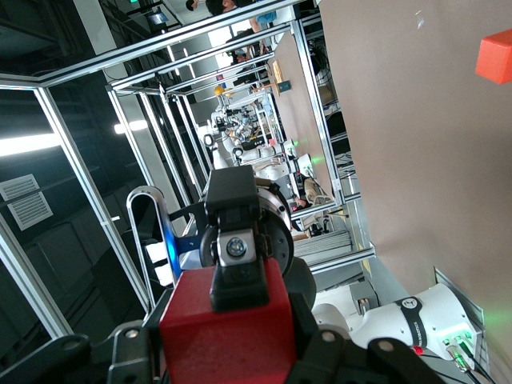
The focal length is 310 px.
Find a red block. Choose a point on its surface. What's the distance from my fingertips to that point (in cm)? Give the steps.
Where the fingertips would meet: at (237, 305), depth ≈ 16.4 cm
Red block: at (246, 346), depth ≈ 11.9 cm
Forward = object depth − fingertip depth = 11.9 − 16.4 = -4.5 cm
Right of the fingertips ≈ 0.6 cm
Down from the fingertips ≈ -0.1 cm
Straight-line distance = √(forward² + right² + down²) = √((-4.5)² + 0.6² + (-0.1)²) = 4.5 cm
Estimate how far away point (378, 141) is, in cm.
105.4
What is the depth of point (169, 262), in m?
0.244
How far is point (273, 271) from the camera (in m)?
0.143
